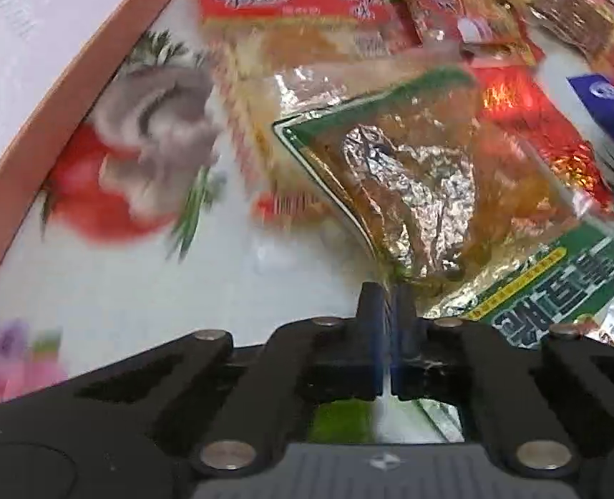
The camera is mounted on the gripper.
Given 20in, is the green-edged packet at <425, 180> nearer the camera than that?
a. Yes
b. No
a
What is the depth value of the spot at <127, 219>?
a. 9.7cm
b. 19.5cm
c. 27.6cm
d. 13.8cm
b
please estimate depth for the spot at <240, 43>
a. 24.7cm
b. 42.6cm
a
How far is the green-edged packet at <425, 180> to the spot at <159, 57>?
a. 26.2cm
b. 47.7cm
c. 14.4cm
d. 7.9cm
c
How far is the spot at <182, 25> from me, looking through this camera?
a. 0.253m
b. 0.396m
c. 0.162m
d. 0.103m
a
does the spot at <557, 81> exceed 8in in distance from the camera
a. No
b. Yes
b
